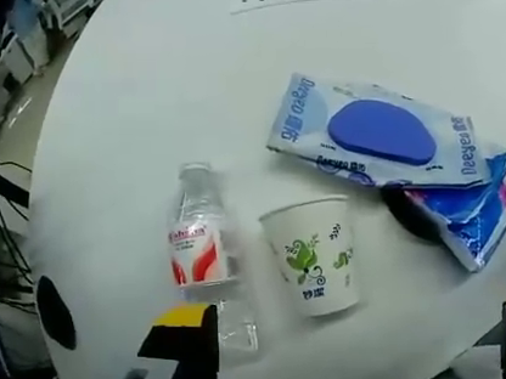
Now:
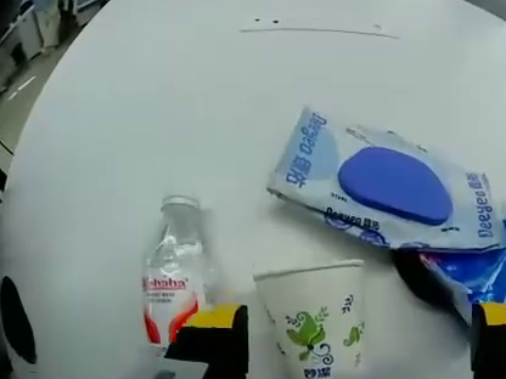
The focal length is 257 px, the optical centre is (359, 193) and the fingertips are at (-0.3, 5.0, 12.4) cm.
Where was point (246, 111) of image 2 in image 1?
[242, 84]
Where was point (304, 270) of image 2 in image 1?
[297, 205]
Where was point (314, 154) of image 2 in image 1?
[304, 112]
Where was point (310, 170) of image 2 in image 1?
[302, 127]
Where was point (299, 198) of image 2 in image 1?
[294, 151]
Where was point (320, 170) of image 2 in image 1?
[311, 126]
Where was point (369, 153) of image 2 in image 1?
[355, 106]
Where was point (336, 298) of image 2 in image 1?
[325, 227]
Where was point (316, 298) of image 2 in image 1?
[308, 228]
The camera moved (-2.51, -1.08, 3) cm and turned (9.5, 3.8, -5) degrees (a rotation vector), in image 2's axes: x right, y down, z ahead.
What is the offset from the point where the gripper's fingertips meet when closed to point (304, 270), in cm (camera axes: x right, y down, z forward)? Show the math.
Same point in image 1: (297, 205)
Lens distortion: small
With the camera's turn undone = (297, 205) rotated by (-9.5, -3.8, 5) degrees = (274, 243)
Shift in x = 274 - 304 = -30 px
Pixels from centre = 274 - 359 = -85 px
Depth = (focal length * move right - pixels from centre * move ahead) / shift = (257 * (-2.51) - (-85) * 3) / (-30) = (-645.07 - (-255)) / (-30) = -390.07 / (-30) = 13.0 cm
Right of the camera ~ -2.9 cm
Down from the camera ~ 4.1 cm
Offset = (right, down, depth) - fingertips = (-2.9, 4.1, 13.0) - (-0.3, 5.0, 12.4) = (-2.6, -0.9, 0.6) cm
Would closing now pinch that exact spot? maybe
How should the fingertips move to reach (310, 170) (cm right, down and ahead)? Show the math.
Same point in image 1: (302, 127)
Lens distortion: too large to triangulate
Depth ~ 20.2 cm
Right of the camera = (x - centre x) * depth / focal length = (310 - 359) * 20.2 / 257 = -3.9 cm
Down from the camera = (y - centre y) * depth / focal length = (170 - 193) * 20.2 / 257 = -1.8 cm
Offset = (right, down, depth) - fingertips = (-3.9, -1.8, 20.2) - (-0.3, 5.0, 12.4) = (-3.6, -6.8, 7.8) cm
Would closing now pinch that exact spot? no
